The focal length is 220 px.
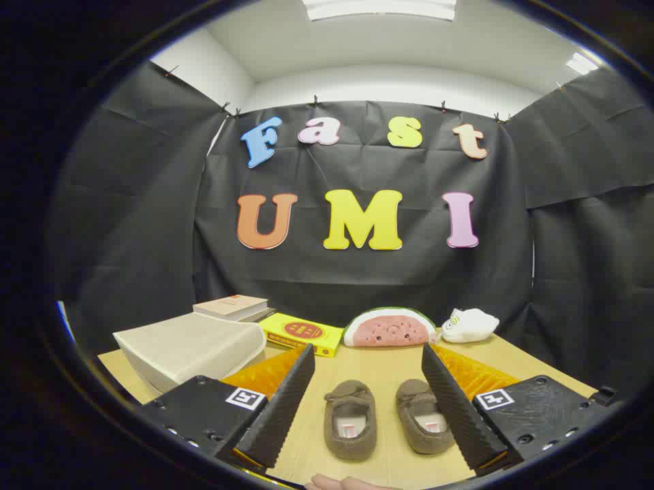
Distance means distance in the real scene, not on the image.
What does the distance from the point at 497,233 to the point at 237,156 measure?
1531 millimetres

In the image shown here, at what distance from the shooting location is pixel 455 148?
36.52 inches

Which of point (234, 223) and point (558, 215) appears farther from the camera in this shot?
point (234, 223)

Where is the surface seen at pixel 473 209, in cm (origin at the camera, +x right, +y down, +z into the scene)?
(69.1, -20.6, 86.9)

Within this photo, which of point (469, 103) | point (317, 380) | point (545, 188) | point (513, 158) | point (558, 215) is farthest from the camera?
point (469, 103)

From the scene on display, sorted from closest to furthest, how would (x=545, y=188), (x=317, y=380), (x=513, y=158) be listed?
(x=317, y=380) < (x=545, y=188) < (x=513, y=158)

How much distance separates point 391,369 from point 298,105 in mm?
1598

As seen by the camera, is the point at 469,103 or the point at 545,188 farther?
the point at 469,103

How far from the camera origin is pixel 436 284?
0.883 metres

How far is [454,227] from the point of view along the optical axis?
88.6 cm

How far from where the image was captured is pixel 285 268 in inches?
40.16

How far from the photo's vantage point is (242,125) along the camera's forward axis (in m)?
1.207

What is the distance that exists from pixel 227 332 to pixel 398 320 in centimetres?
48.3

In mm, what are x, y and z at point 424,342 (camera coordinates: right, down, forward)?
(291, 360, 581)

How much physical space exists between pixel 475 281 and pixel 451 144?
85.0 cm

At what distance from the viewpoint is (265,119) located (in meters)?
1.178

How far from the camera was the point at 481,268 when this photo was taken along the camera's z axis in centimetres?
83.2

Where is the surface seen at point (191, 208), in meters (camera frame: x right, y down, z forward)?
(-0.806, -0.237, 1.076)

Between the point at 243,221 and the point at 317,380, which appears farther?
the point at 243,221

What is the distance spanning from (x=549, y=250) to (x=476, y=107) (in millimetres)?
1156

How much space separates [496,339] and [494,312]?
345 mm

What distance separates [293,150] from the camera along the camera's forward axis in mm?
1098

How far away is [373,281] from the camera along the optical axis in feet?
3.074
